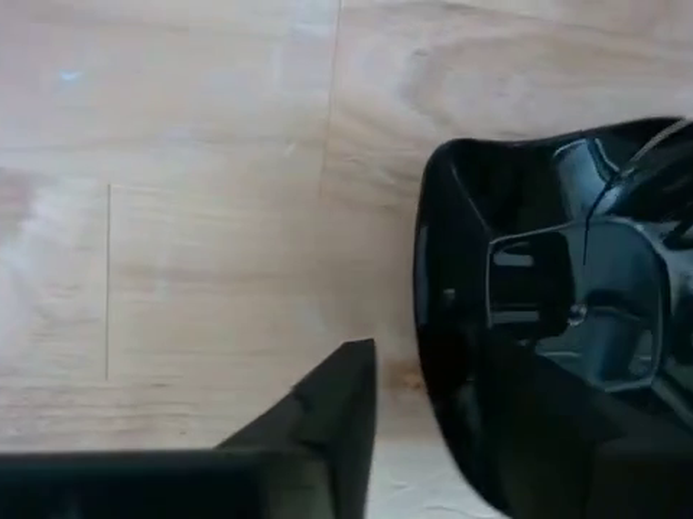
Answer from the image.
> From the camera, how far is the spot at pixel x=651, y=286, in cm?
10.8
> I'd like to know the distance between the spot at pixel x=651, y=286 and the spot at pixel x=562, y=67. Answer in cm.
5.8
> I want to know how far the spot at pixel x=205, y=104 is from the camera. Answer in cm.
11.3
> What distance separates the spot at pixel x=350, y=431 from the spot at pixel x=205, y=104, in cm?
8.3
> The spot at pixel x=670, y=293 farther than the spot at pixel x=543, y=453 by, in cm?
4.0
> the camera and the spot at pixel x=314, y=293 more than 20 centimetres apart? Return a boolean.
False
